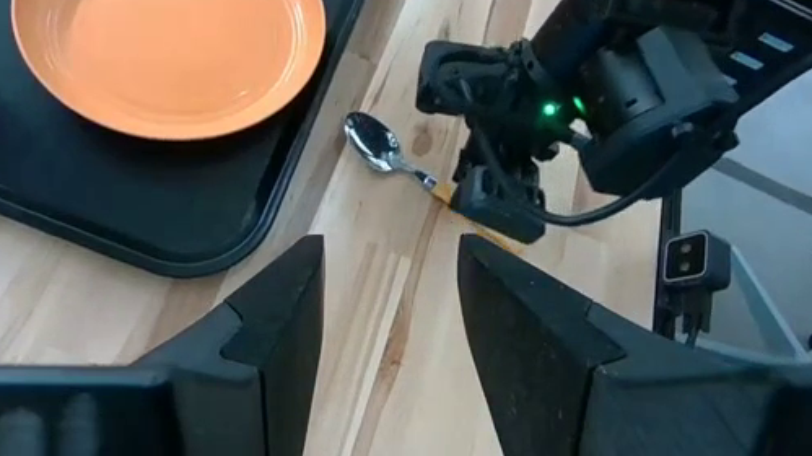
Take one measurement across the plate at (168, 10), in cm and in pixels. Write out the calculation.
Physical size ~ 25.2 cm
Edges: (12, 17), (324, 17)
Apparent size = 324 - 12 = 312 px
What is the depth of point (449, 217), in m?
0.47
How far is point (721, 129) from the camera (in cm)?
25.6
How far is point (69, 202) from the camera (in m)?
0.40
